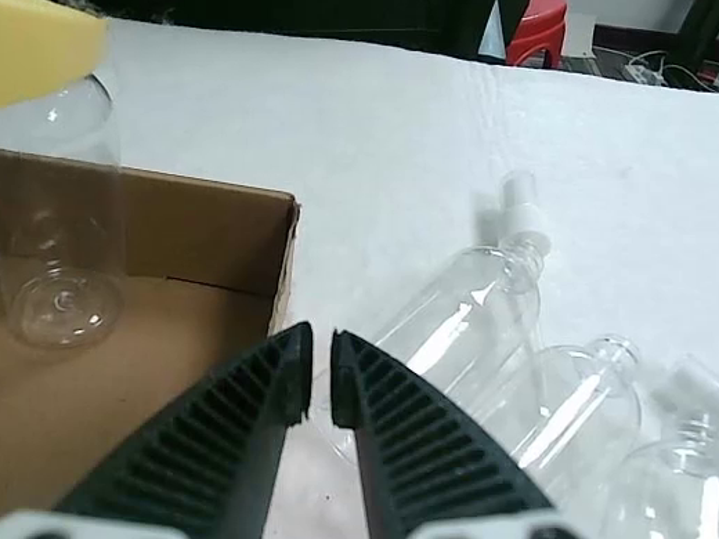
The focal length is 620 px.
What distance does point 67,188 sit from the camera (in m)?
0.200

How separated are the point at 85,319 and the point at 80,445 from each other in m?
0.050

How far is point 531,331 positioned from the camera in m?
0.274

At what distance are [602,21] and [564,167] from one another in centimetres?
170.4

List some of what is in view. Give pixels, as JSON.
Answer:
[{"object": "clear bottles", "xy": [477, 311]}]

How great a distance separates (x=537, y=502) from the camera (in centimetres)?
8.5

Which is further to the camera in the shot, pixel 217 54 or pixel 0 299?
pixel 217 54

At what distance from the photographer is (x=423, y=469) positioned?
9.3cm

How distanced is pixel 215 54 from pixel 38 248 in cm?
23.9

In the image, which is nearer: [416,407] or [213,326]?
[416,407]

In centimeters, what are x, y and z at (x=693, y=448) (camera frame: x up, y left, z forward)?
(-6.8, -12.7, 24.2)

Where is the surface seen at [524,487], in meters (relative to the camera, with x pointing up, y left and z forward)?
(-0.031, -0.023, 0.089)

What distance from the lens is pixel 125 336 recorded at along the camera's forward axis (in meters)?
0.248

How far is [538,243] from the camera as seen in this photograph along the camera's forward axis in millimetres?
313

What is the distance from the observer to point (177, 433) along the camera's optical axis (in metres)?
0.100

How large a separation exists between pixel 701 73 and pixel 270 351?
2.024 meters

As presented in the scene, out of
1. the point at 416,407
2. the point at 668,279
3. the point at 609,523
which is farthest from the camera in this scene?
the point at 668,279

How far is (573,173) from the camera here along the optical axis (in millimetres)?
365
